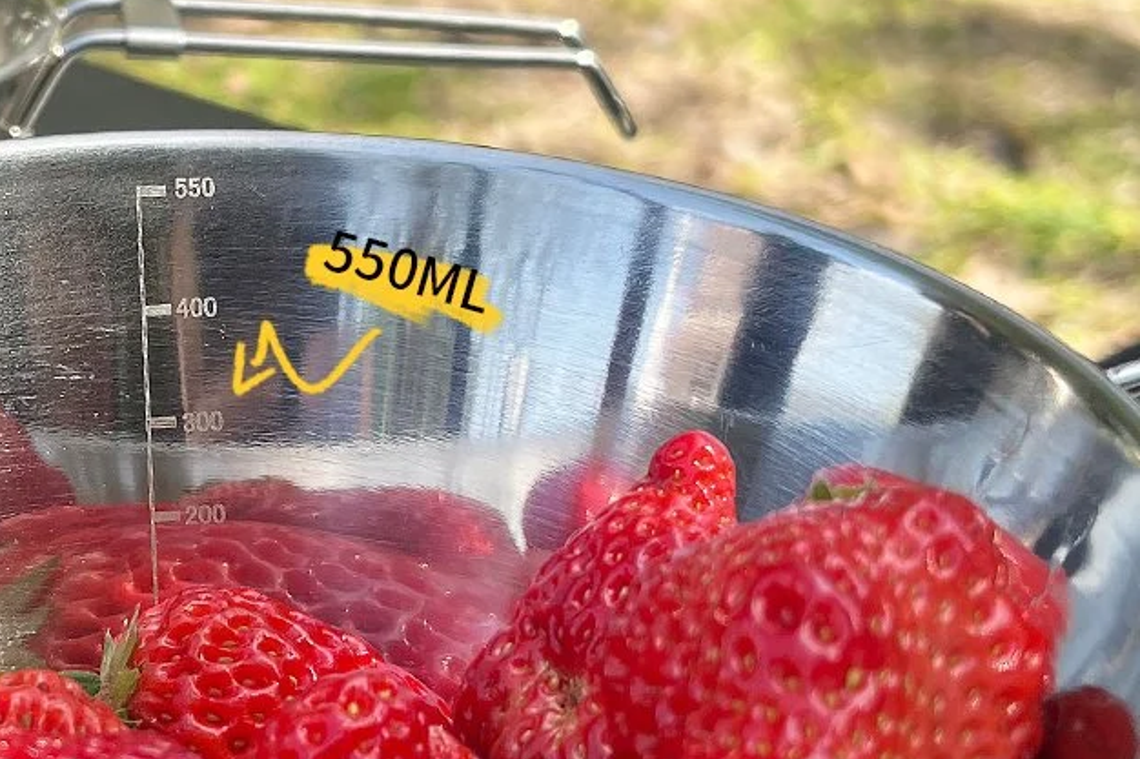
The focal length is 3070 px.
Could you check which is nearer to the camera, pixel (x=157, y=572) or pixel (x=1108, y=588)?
Pixel (x=1108, y=588).
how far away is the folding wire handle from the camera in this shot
About 41.5 cm.
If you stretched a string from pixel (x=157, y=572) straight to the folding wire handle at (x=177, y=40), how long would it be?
About 8.2 cm.
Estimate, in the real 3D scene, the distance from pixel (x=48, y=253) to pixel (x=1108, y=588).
About 13.0 cm.
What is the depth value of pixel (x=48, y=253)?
About 36.1 cm.
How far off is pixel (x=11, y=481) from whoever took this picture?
About 36.8 cm.
